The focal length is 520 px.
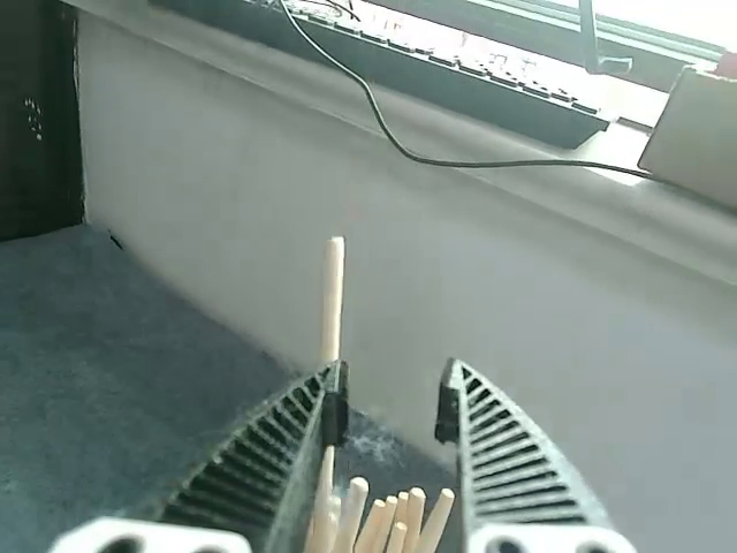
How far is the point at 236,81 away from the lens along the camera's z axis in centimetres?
42.0

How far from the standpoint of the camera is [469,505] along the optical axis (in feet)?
0.271

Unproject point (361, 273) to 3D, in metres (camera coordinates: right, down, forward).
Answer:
(-0.017, -0.003, 0.418)

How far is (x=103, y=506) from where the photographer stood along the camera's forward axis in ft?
1.125

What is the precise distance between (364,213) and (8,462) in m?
0.300

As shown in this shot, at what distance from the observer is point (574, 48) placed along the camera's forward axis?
2.072ft

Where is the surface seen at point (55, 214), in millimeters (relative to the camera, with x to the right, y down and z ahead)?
(-395, -76, 631)

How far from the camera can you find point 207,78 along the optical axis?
17.24 inches

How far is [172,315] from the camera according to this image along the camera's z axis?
529 mm

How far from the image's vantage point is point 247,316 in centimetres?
52.1

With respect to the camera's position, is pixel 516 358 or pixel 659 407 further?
pixel 516 358

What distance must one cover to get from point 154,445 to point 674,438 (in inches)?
14.17

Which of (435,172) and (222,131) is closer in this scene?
(435,172)

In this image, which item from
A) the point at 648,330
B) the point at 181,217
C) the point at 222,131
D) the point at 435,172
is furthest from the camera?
the point at 181,217

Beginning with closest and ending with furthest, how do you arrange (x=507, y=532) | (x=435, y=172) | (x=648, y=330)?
(x=507, y=532) → (x=648, y=330) → (x=435, y=172)

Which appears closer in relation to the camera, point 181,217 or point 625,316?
point 625,316

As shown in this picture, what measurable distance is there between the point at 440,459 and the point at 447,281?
0.165 m

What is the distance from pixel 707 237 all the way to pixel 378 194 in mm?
209

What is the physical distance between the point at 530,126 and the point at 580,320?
0.124 metres

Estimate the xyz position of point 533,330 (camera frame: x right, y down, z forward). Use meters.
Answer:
(0.101, 0.035, 0.347)

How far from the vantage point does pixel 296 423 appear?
105 mm

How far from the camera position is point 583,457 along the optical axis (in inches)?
14.28

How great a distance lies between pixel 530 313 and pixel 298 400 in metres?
0.258
